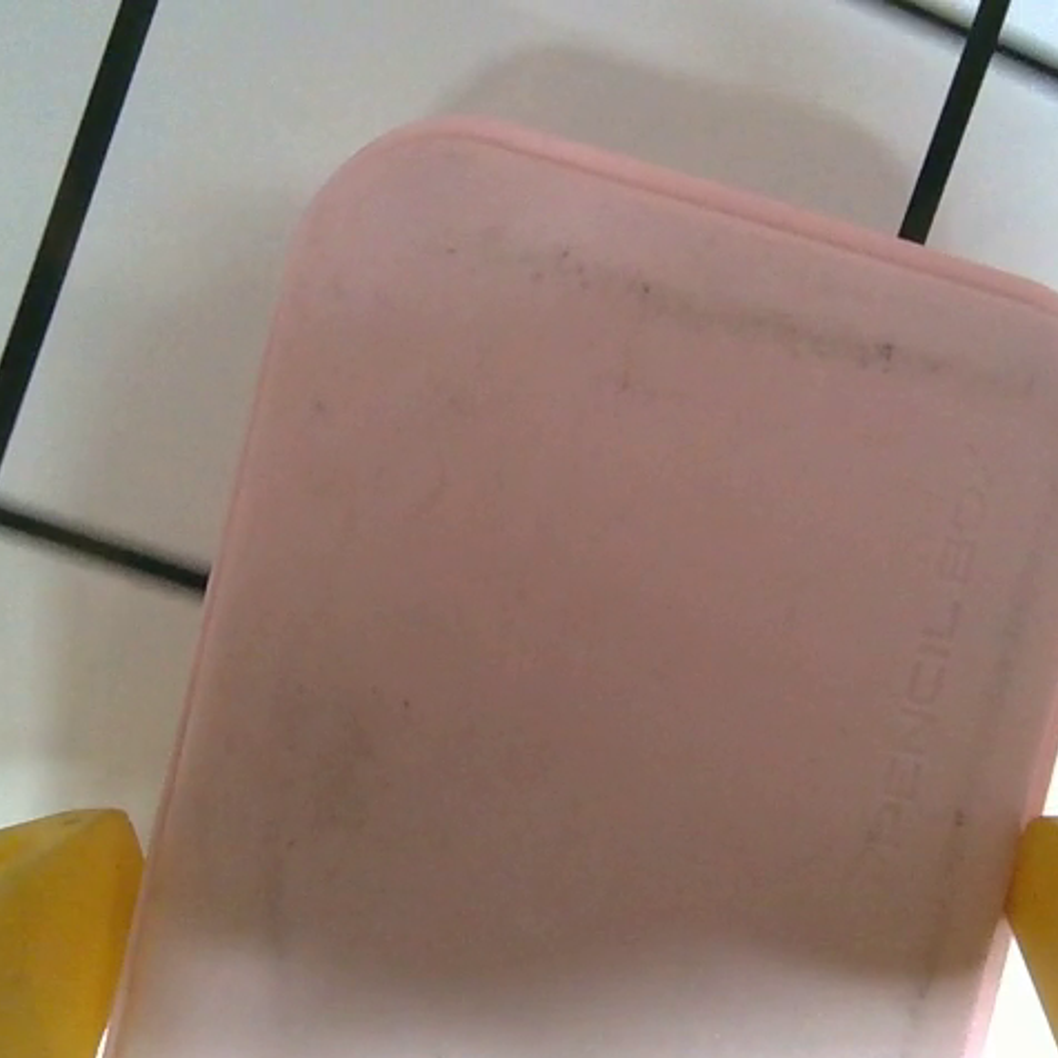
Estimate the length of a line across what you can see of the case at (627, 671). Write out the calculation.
Actual span ≈ 8.8 cm
Edge pixels: (215, 572), (1049, 772)
Apparent span = √((1049 - 215)² + (772 - 572)²) = 858 px
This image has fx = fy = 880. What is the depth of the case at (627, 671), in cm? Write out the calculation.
Distance from the camera = focal length · actual span / apparent span = 880 · 8.8 / 858 = 9.0 cm
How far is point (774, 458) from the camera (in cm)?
8.6
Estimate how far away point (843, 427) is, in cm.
8.6
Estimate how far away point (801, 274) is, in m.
0.086
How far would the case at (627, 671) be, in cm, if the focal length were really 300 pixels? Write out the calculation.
Distance from the camera = focal length · actual span / apparent span = 300 · 8.8 / 858 = 3.1 cm
